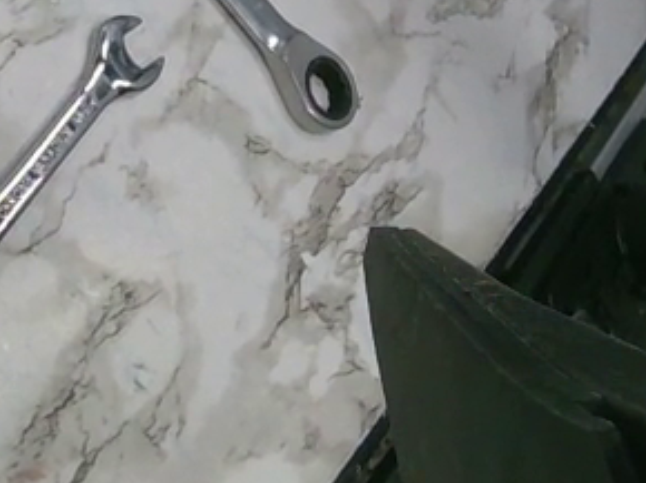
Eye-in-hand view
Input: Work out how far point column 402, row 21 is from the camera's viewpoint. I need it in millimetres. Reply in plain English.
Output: Close to 437 mm.
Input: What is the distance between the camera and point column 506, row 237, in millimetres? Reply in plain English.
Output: 469 mm.
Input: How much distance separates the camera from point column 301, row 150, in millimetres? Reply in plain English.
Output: I'd estimate 374 mm.
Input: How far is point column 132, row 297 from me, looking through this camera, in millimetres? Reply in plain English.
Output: Somewhere near 304 mm.
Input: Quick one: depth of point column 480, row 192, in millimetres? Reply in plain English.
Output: 460 mm from the camera.
